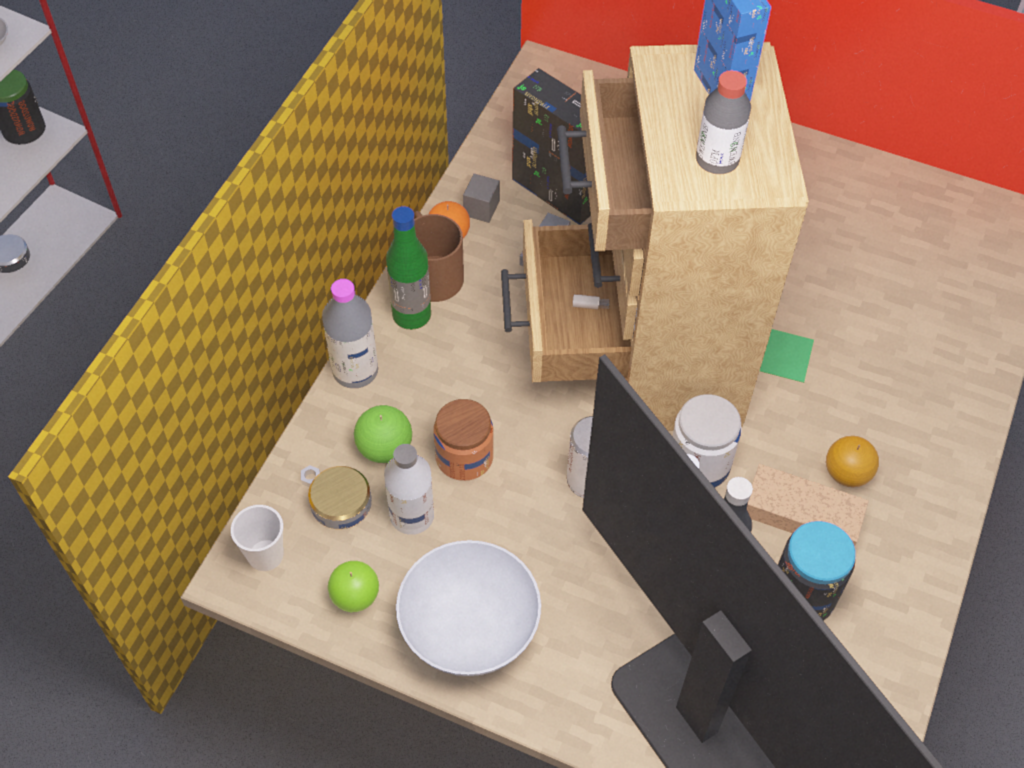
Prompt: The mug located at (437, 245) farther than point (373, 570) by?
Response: My estimate is 0.32 meters.

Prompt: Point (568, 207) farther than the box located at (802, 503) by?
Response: My estimate is 0.30 meters.

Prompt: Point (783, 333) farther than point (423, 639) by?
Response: My estimate is 0.29 meters.

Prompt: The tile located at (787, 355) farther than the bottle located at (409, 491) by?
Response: My estimate is 0.27 meters.

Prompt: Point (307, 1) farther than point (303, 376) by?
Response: My estimate is 0.92 meters.

